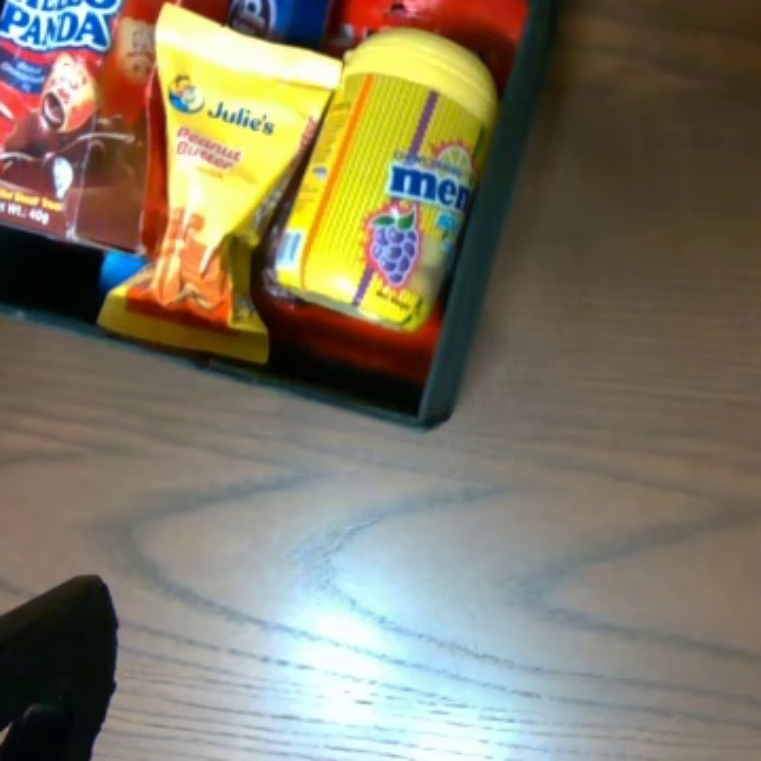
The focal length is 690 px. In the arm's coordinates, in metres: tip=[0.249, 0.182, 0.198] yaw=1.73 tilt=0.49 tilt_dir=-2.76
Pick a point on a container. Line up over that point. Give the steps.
Container: pixel (7, 271)
Going straight down, the gripper lands at: (496, 482)
Gap right in the picture ≈ -0.198 m
Gap up in the picture ≈ 0.086 m
Picture right, in the arm's axes = (cos(yaw), sin(yaw)) = (cos(1.73), sin(1.73)) = (-0.159, 0.987)
Picture up, in the arm's axes = (-sin(yaw), cos(yaw)) = (-0.987, -0.159)
Move = gap right · picture right + gap up · picture up = -0.198 · (-0.159, 0.987) + 0.086 · (-0.987, -0.159) = (-0.053, -0.209) m
New position = tip + move = (0.249, 0.182) + (-0.053, -0.209) = (0.196, -0.027) m
Distance to move = √((-0.053)² + (-0.209)²) = 0.216 m
Lined up already (within 0.02 m)? 0.216 ≥ 0.02, so no
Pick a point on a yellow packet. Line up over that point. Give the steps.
Yellow packet: pixel (246, 87)
Going straight down, the gripper lands at: (496, 482)
Gap right in the picture ≈ -0.087 m
Gap up in the picture ≈ 0.146 m
Picture right, in the arm's axes = (cos(yaw), sin(yaw)) = (cos(1.73), sin(1.73)) = (-0.159, 0.987)
Picture up, in the arm's axes = (-sin(yaw), cos(yaw)) = (-0.987, -0.159)
Move = gap right · picture right + gap up · picture up = -0.087 · (-0.159, 0.987) + 0.146 · (-0.987, -0.159) = (-0.130, -0.109) m
New position = tip + move = (0.249, 0.182) + (-0.130, -0.109) = (0.119, 0.073) m
Distance to move = √((-0.130)² + (-0.109)²) = 0.170 m
Lined up already (within 0.02 m)? 0.170 ≥ 0.02, so no
